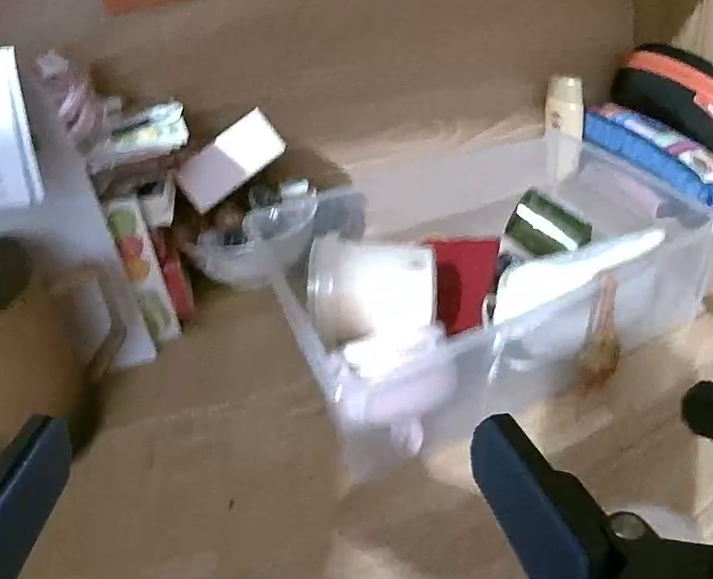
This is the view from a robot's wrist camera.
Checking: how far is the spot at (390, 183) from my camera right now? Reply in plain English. From the viewpoint of this photo, the spot at (390, 183) is 33.1 centimetres away.
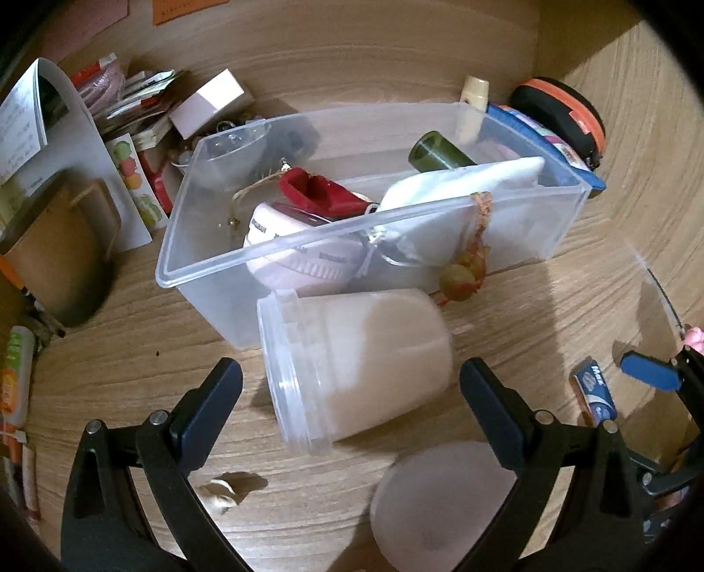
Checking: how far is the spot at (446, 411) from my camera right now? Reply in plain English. From the viewpoint of this photo, the spot at (446, 411) is 12.4 centimetres away.
